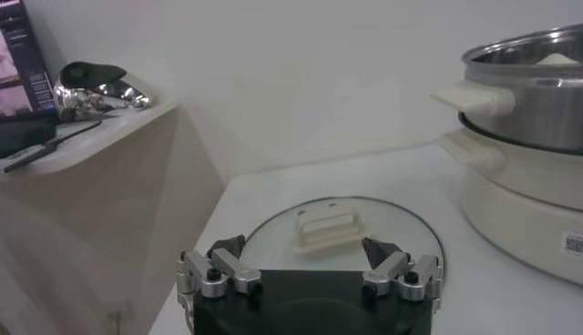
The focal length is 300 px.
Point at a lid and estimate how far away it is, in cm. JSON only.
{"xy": [308, 238], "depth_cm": 39.3}
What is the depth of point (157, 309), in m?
0.951
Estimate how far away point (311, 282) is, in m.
0.152
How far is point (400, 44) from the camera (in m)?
0.591
